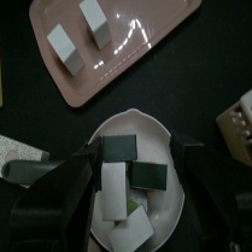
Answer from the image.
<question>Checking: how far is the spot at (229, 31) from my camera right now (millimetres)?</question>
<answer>267</answer>
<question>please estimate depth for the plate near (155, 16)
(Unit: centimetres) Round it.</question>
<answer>27</answer>
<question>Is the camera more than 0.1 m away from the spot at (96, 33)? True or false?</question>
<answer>True.</answer>
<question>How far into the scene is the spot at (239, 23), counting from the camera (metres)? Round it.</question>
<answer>0.27</answer>
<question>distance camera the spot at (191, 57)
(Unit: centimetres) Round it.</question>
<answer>27</answer>
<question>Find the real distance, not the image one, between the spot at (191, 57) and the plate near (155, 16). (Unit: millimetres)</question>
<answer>68</answer>
